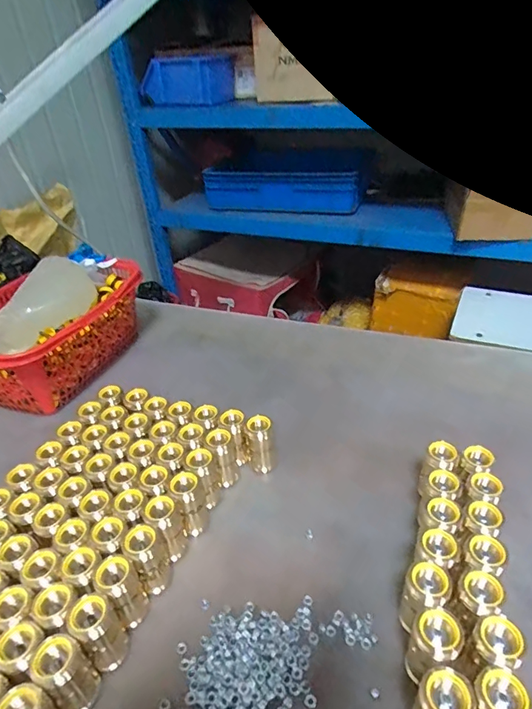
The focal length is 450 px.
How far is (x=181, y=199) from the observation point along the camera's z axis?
1533 millimetres

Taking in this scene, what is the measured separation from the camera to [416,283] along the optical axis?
132.8cm

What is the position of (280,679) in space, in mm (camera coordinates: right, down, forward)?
(11, 241, 332)

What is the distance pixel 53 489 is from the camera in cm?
42.9

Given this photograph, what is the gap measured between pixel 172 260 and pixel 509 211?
1070mm

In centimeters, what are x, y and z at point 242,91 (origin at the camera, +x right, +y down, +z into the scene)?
(-7.0, -76.7, 130.4)

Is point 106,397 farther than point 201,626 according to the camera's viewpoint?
Yes

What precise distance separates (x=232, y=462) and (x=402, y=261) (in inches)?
42.72

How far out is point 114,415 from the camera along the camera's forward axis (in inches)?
20.21

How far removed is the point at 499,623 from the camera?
11.84 inches

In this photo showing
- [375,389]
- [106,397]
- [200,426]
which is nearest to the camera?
[200,426]

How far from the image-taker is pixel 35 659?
31.0 cm

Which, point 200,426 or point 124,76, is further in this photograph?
point 124,76

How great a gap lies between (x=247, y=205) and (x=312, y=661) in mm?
1235

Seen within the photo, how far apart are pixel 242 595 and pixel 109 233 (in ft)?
4.521

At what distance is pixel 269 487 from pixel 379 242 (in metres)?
0.923

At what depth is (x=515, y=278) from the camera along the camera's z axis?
1.282m

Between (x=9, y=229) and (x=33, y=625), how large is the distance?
921 mm

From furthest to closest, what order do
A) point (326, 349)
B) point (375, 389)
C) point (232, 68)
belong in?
point (232, 68) > point (326, 349) > point (375, 389)

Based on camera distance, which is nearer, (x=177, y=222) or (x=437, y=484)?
(x=437, y=484)

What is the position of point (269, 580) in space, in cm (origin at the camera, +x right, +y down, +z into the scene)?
(0.3, 20.0, 39.5)

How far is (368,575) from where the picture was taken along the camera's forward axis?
396 mm

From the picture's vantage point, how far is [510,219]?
3.406ft
